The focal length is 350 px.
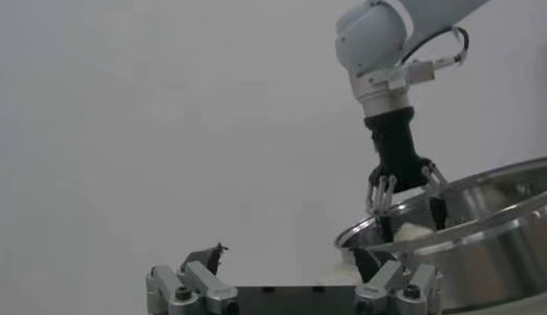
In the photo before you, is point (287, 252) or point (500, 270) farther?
point (287, 252)

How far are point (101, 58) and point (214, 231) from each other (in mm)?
401

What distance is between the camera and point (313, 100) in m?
0.733

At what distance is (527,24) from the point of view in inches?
33.96

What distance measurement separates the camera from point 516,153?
2.611 feet

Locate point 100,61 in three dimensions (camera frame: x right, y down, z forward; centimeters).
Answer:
(-33.6, -18.5, 66.9)

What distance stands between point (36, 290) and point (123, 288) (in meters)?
0.152

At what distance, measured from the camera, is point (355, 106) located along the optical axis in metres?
0.747

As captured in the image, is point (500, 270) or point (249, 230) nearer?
point (500, 270)

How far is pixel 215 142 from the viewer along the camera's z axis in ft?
2.253

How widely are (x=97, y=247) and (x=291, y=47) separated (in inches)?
21.70

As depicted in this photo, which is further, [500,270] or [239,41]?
[239,41]

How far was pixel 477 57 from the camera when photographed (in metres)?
0.822

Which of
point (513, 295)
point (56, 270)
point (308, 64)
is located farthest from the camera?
point (308, 64)

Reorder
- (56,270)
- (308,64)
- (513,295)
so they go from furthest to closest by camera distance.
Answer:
1. (308,64)
2. (56,270)
3. (513,295)

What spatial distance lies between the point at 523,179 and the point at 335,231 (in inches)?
13.35

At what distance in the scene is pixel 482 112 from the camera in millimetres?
800

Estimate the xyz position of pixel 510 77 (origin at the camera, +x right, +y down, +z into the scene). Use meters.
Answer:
(0.564, -0.190, 0.829)

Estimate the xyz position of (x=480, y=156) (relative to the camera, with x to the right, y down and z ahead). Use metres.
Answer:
(0.466, -0.001, 0.779)

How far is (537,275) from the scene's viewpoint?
0.903 ft

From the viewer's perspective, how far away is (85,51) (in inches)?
26.24

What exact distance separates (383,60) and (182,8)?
1.553ft

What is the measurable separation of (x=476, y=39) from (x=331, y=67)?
1.233 ft
